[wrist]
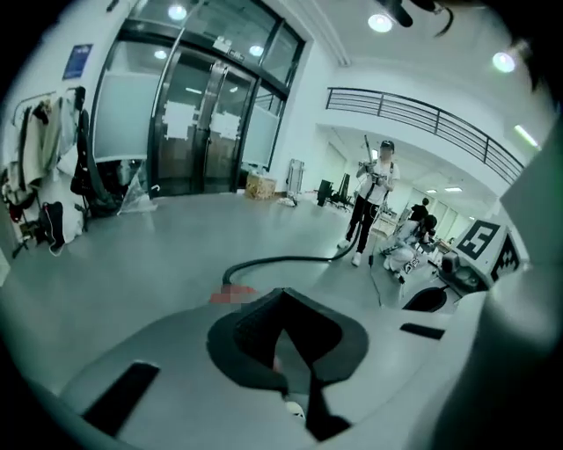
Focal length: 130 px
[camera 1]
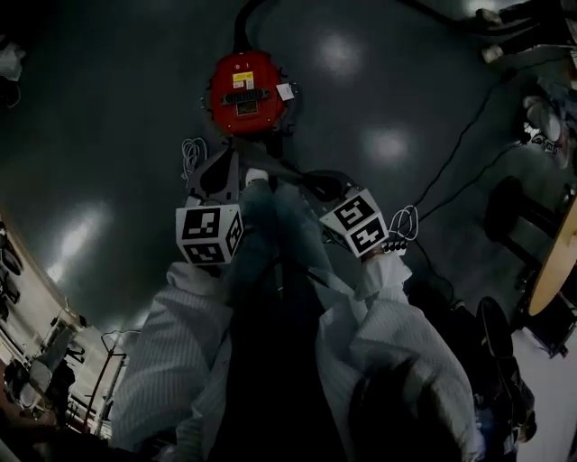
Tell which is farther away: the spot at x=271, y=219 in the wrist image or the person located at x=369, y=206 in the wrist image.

The spot at x=271, y=219 in the wrist image

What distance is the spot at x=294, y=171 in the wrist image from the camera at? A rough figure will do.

Approx. 12 ft

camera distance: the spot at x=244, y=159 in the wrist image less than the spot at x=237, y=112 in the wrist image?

No

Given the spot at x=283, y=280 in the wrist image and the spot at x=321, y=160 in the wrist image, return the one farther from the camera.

The spot at x=321, y=160 in the wrist image

